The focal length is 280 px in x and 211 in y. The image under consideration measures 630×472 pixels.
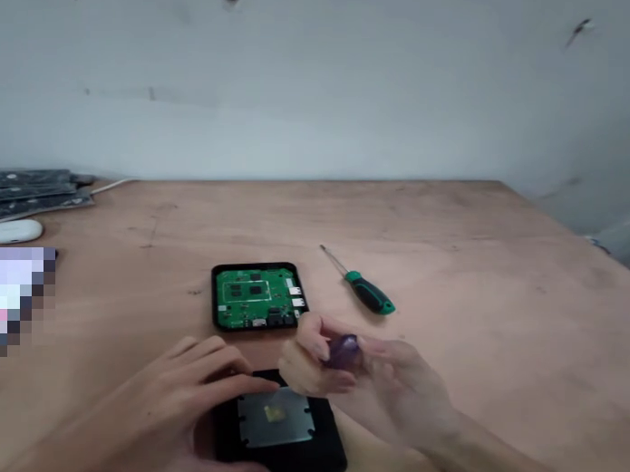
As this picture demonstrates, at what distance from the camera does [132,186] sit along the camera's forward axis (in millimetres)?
461

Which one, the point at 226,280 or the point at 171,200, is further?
the point at 171,200

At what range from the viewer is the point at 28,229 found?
0.32m

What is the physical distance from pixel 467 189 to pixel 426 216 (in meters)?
0.18

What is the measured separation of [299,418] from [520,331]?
1.001 ft

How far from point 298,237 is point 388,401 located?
0.29 metres

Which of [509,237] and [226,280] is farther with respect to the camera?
[509,237]

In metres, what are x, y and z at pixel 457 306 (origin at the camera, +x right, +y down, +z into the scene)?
(0.178, 0.121, 0.404)

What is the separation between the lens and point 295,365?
0.21 metres

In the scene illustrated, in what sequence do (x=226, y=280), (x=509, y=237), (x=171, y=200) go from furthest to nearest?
(x=509, y=237), (x=171, y=200), (x=226, y=280)

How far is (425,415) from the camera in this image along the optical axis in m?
0.19

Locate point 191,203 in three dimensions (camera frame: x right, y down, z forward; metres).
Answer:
(-0.209, -0.074, 0.454)

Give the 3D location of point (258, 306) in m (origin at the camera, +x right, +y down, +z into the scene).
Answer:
(-0.068, 0.110, 0.324)

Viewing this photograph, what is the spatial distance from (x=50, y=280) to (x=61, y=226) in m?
0.11

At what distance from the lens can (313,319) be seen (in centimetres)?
22.4

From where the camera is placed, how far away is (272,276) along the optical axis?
36.4 centimetres

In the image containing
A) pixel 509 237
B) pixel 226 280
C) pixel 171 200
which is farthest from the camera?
pixel 509 237

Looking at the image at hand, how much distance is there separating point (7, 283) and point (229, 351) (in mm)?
296

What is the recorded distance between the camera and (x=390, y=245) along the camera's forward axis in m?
0.48

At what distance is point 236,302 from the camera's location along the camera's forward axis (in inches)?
12.63

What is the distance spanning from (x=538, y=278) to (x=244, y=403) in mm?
474

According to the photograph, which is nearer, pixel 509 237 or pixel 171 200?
pixel 171 200

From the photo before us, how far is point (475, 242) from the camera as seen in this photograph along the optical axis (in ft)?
1.77
